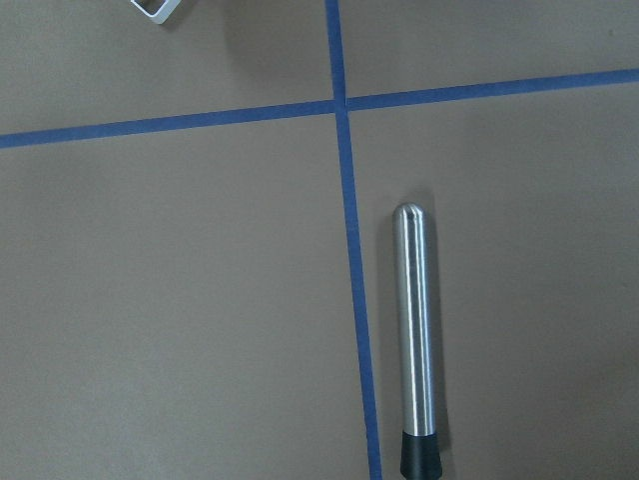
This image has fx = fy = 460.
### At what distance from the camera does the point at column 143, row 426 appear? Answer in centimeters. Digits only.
37.3

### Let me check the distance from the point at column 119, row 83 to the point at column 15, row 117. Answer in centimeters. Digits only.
8.4

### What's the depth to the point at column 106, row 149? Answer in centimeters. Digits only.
35.3

